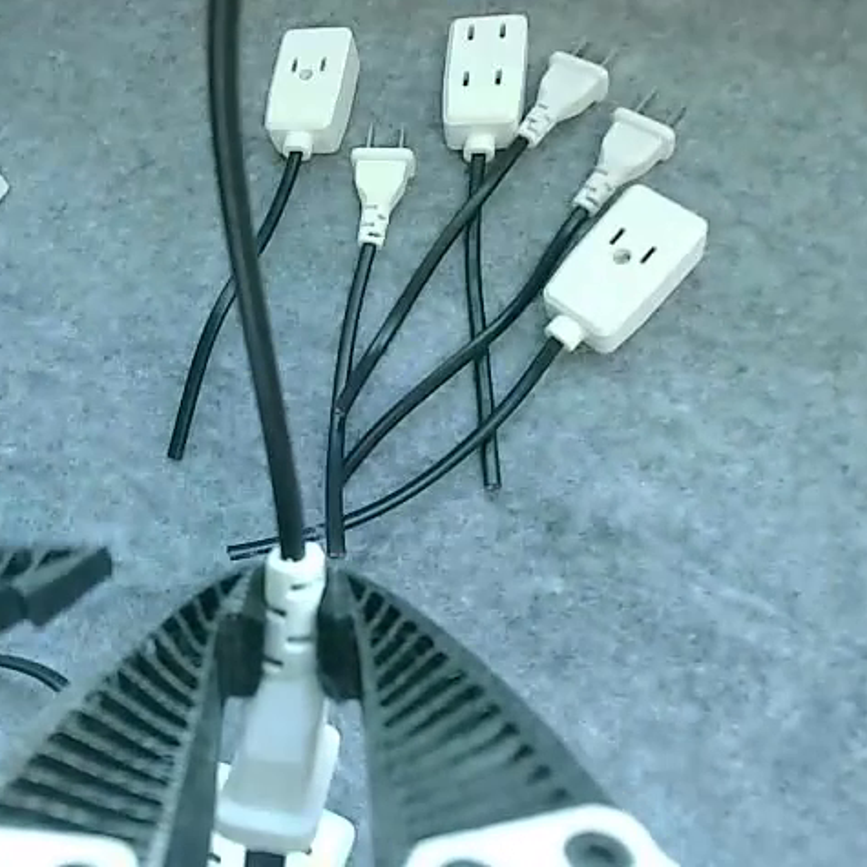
In image coordinates where y increases downward, which object has the bigger y value: the white held plug at 282,721 or the double socket at 484,79? the white held plug
Knock the square socket at 625,265 into the small socket at 311,86: which way does the small socket at 311,86 go on camera, left or right? left
Which half of the picture would contain the white held plug at 282,721, right or left, after a flip that keeps the left and right edges where they are? left
Rotate the picture 270 degrees clockwise. Does the small socket at 311,86 end up below or above the square socket at 625,265? below
If a function returns true when its first argument is farther from the camera, does `check(the small socket at 311,86, the white held plug at 282,721)` return true? yes
If a tool sweeps the double socket at 484,79 leftward in the camera image, does the double socket at 484,79 get closer to the white held plug at 282,721? yes
